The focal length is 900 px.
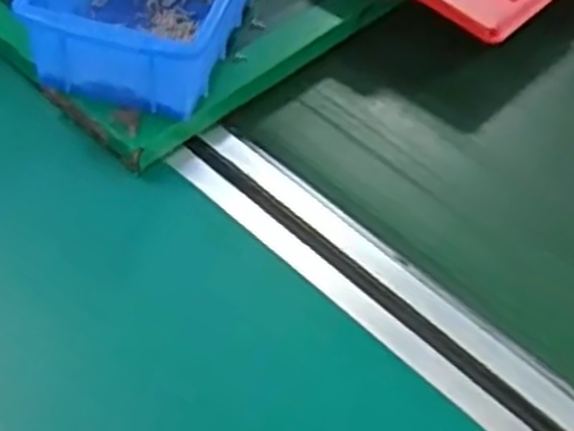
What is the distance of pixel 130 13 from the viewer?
1.638ft

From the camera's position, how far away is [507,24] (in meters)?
0.516

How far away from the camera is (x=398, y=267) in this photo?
44.1 cm

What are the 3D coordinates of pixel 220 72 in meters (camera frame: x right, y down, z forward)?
(-0.036, -0.078, 0.484)

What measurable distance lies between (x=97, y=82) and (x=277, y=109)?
10.4 centimetres

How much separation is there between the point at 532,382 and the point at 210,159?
189 millimetres

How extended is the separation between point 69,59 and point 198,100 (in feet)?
0.225

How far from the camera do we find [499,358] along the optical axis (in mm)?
411

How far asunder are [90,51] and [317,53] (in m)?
0.143

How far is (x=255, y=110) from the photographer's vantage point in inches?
19.56

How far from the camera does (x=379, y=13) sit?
53.4 centimetres

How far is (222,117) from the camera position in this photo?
484mm

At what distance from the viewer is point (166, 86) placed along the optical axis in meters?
0.445

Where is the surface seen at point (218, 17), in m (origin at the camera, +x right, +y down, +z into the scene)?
(-0.034, -0.098, 0.441)

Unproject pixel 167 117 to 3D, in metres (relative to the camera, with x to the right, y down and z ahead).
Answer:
(-0.060, -0.050, 0.452)

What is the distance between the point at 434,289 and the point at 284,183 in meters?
0.092

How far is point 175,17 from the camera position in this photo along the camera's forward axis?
502 mm

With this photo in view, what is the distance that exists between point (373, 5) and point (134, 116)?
166 mm
